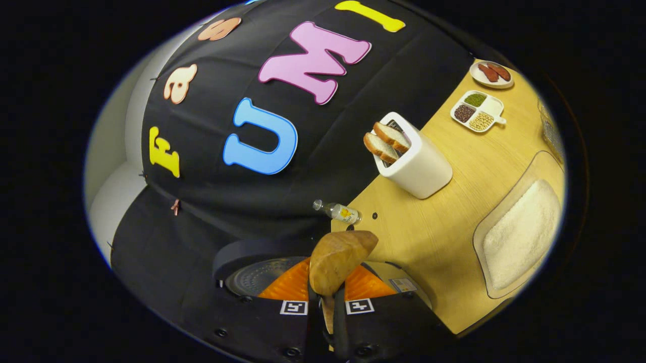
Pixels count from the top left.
Is point (258, 205) in excess of 100cm from the lens? (Y/N)
=> N
Is point (307, 175) in excess of 130cm from the lens? (Y/N)
=> N
Is point (232, 131) in excess of 99cm from the lens? (Y/N)
=> N
Is point (294, 137) in excess of 29cm from the lens? (Y/N)
=> Y
Is point (377, 173) in excess of 43cm from the lens? (Y/N)
=> Y
